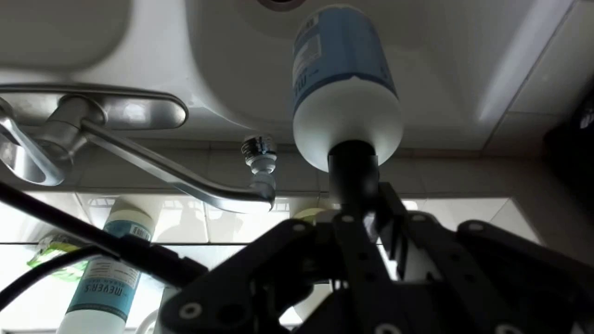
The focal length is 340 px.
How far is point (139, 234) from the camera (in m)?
0.431
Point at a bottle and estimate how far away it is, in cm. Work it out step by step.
Position in the image: (345, 98)
Opposite edges: (293, 93), (392, 79)
Span in the image = √((392 - 293)² + (93 - 79)²) = 100 px
Physical span ≈ 5.4 cm
Distance from the camera = focal length · physical span / span in the image = 340 · 5.4 / 100 = 18.4 cm
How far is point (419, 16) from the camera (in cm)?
62.2
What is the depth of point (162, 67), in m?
0.401
